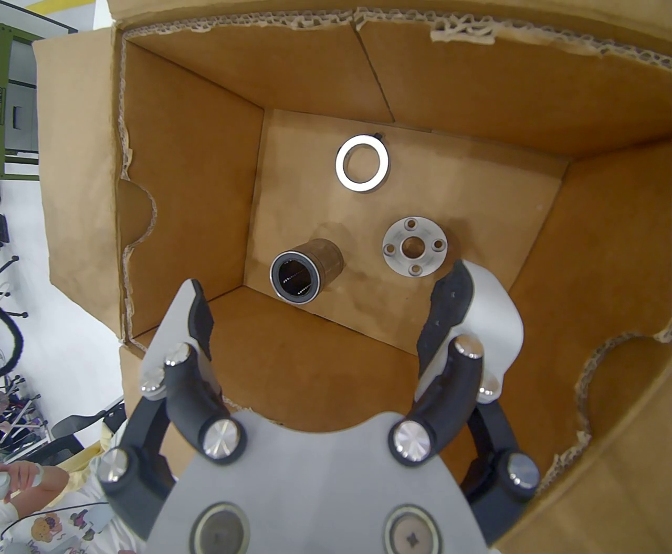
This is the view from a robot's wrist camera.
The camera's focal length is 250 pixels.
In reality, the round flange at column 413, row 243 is 6 cm wide.
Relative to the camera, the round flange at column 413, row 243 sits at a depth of 23 cm.
